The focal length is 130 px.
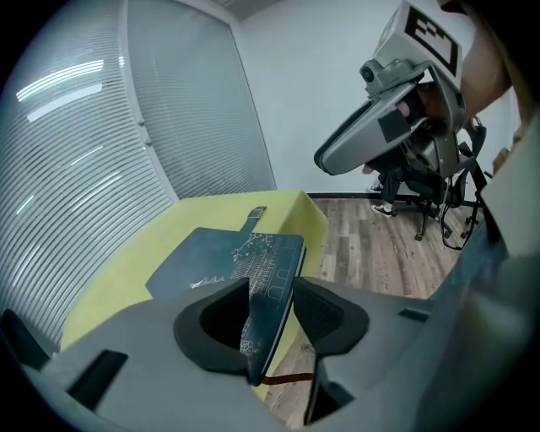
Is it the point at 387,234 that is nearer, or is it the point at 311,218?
the point at 311,218

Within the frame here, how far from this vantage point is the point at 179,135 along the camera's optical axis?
527 mm

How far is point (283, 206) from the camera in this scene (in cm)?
24.5

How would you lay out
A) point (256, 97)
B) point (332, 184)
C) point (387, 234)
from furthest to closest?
point (332, 184)
point (256, 97)
point (387, 234)

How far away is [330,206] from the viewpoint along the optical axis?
141.1 centimetres

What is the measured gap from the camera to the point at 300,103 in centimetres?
97.0

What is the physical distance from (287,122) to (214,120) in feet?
2.408

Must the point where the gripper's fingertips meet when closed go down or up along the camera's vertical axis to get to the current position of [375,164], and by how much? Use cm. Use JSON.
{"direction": "up", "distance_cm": 10.3}

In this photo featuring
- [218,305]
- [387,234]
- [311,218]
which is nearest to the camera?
[218,305]

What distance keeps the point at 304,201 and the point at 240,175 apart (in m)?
0.823

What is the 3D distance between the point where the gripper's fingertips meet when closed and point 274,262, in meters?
0.018

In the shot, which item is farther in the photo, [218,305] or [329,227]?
[329,227]

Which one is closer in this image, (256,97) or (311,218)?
(311,218)

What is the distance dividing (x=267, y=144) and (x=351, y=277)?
1435 millimetres

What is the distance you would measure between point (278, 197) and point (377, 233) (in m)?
1.119

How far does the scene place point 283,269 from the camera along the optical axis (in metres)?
0.118

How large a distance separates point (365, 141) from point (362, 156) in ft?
0.038

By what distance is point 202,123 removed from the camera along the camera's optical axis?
0.628 m

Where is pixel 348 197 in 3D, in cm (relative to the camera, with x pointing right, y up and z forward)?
(93.1, 22.7, 139.9)

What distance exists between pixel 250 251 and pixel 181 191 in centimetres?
64.9

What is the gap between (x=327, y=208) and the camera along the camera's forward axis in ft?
4.559

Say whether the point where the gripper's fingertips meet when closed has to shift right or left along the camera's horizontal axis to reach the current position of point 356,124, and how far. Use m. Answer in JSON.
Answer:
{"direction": "right", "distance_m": 0.055}

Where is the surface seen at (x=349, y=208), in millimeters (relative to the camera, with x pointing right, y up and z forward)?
(867, 76, 1275)

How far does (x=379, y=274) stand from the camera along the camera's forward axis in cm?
66.1

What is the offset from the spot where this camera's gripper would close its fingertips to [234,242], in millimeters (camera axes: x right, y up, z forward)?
(-57, 17, 59)

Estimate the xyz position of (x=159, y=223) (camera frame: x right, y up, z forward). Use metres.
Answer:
(-0.412, -0.028, 0.380)

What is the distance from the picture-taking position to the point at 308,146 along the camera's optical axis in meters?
1.201
